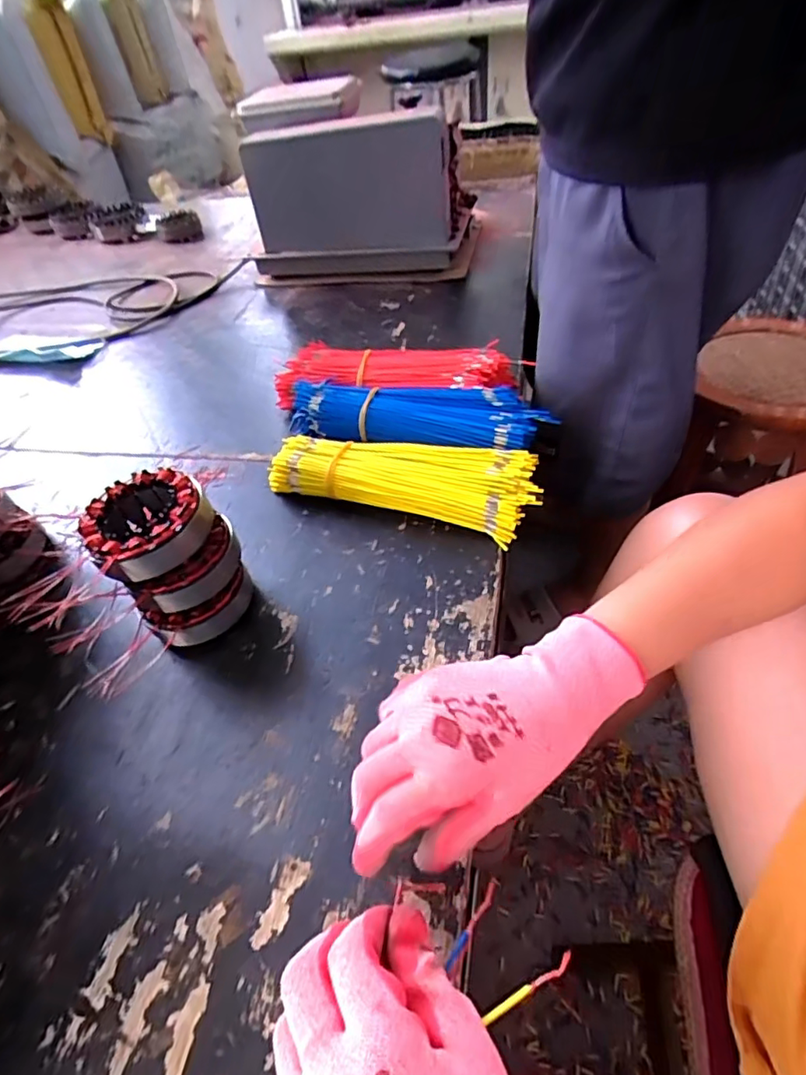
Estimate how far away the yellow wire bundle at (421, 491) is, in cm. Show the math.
Opposite edges: (267, 482), (541, 502)
True size ≈ 26.0 cm
Size in pixels = √((541 − 267)² + (502 − 482)²) = 275 px
Focal length ≈ 560 px
Depth = focal length × true size / size in pixels = 560 × 26.0 / 275 = 52.9 cm
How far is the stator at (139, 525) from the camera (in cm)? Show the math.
Opposite edges: (92, 559), (204, 491)
True size ≈ 9.6 cm
Size in pixels = √((204 − 92)² + (559 − 491)²) = 131 px
Depth = focal length × true size / size in pixels = 560 × 9.6 / 131 = 41.0 cm
